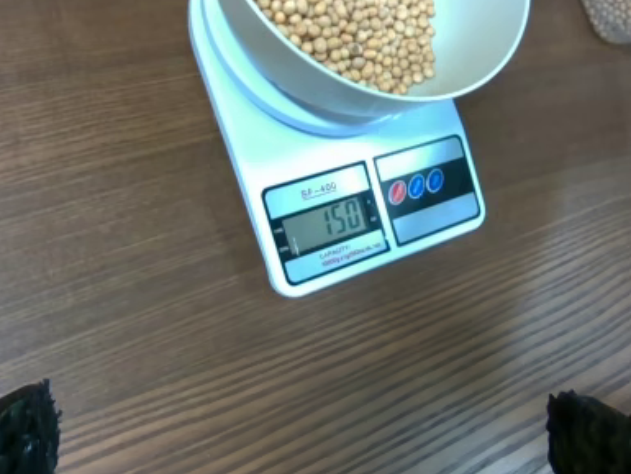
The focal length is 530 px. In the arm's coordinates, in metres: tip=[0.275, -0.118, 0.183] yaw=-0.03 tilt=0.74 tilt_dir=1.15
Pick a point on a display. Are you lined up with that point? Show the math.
Display: at (335, 220)
Spot straight below the gripper: (190, 368)
Gap right in the picture ≈ 0.074 m
Gap up in the picture ≈ 0.081 m
Picture right, in the arm's axes = (cos(yaw), sin(yaw)) = (cos(-0.03), sin(-0.03)) = (1.000, -0.030)
Picture up, in the arm's axes = (-sin(yaw), cos(yaw)) = (0.030, 1.000)
Move = gap right × picture right + gap up × picture up = 0.074 × (1.000, -0.030) + 0.081 × (0.030, 1.000) = (0.076, 0.079) m
Target = tip + move = (0.275, -0.118) + (0.076, 0.079) = (0.351, -0.039) m
Length of the move = √(0.076² + 0.079²) = 0.110 m
Lined up (within 0.02 m)? 0.110 ≥ 0.02, so no
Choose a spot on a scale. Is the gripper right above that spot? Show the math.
Scale: at (364, 195)
Spot straight below the gripper: (190, 368)
Gap right in the picture ≈ 0.091 m
Gap up in the picture ≈ 0.098 m
Picture right, in the arm's axes = (cos(yaw), sin(yaw)) = (cos(-0.03), sin(-0.03)) = (1.000, -0.030)
Picture up, in the arm's axes = (-sin(yaw), cos(yaw)) = (0.030, 1.000)
Move = gap right × picture right + gap up × picture up = 0.091 × (1.000, -0.030) + 0.098 × (0.030, 1.000) = (0.094, 0.095) m
Target = tip + move = (0.275, -0.118) + (0.094, 0.095) = (0.369, -0.023) m
Length of the move = √(0.094² + 0.095²) = 0.134 m
Lined up (within 0.02 m)? 0.134 ≥ 0.02, so no
